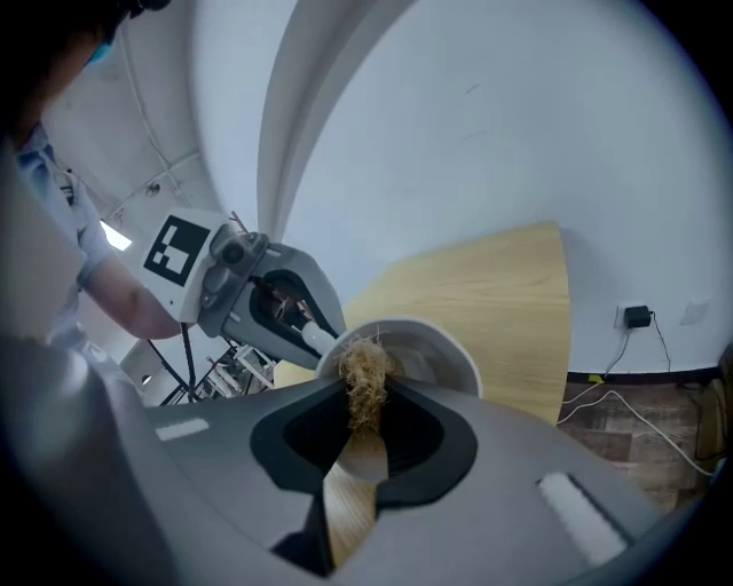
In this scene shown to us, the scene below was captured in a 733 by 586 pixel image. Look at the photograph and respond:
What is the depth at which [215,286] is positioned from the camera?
0.117 metres

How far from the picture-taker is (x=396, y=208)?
547 millimetres

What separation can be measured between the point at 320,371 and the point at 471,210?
49.3cm

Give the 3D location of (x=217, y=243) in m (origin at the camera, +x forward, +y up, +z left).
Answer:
(0.113, 0.038, 0.125)

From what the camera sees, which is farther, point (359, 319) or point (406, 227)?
point (406, 227)

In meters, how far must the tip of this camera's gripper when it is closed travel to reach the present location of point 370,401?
0.021

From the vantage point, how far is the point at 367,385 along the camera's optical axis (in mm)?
94

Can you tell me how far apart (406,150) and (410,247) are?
1.076 ft

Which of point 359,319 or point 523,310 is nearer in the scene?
point 523,310

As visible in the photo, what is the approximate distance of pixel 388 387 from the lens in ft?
0.301

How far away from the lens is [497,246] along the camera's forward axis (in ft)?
1.055

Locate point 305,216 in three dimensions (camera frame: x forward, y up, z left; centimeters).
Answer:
(95.4, 43.1, 37.7)

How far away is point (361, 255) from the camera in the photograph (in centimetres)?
86.1

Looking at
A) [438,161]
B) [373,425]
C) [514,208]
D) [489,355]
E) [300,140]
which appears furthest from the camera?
[300,140]

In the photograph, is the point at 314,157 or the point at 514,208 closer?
the point at 514,208

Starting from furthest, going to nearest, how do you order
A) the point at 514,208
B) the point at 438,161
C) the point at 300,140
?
the point at 300,140 > the point at 438,161 > the point at 514,208

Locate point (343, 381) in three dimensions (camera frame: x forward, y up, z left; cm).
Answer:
(9.4, -5.5, 1.5)

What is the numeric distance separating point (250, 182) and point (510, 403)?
1.261 metres

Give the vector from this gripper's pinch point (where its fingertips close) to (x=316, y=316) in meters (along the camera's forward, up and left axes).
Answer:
(0.028, 0.031, 0.035)

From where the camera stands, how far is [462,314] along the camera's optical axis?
0.781ft

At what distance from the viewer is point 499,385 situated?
12.7 centimetres

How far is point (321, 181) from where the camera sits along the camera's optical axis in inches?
26.55

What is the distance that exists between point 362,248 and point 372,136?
482mm

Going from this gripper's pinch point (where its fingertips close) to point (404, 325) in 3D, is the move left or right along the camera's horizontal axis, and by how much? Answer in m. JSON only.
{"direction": "right", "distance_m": 0.033}

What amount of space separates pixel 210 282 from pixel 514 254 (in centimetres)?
43.4

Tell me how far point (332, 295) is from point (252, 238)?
3.59 inches

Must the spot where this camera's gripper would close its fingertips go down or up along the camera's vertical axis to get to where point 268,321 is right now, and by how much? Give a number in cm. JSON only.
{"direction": "up", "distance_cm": 2.5}
